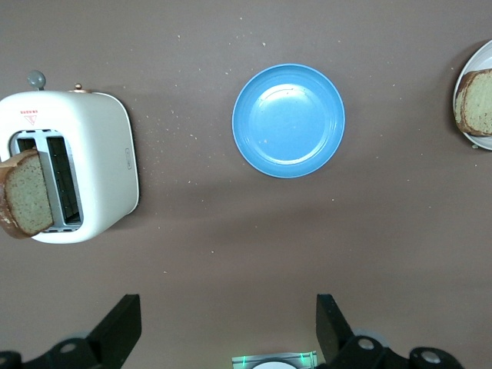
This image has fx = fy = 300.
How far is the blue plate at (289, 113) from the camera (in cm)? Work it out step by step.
Physical size: about 19.9 cm
Opposite edges: (288, 64), (288, 177)
Apparent size = 177 - 64 = 113 px
Depth = focal length * physical size / apparent size = 300 * 19.9 / 113 = 52.8 cm
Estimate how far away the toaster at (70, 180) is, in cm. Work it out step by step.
Physical size: about 21.6 cm
Opposite edges: (58, 91), (79, 241)
Apparent size = sqrt((79 - 58)^2 + (241 - 91)^2) = 151 px
Depth = focal length * physical size / apparent size = 300 * 21.6 / 151 = 42.9 cm
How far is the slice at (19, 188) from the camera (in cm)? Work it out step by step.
Physical size: about 10.5 cm
Opposite edges: (13, 156), (29, 236)
Apparent size = sqrt((29 - 13)^2 + (236 - 156)^2) = 82 px
Depth = focal length * physical size / apparent size = 300 * 10.5 / 82 = 38.4 cm
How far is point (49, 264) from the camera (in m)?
0.636
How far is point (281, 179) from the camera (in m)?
0.578
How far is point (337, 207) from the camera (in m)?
0.589
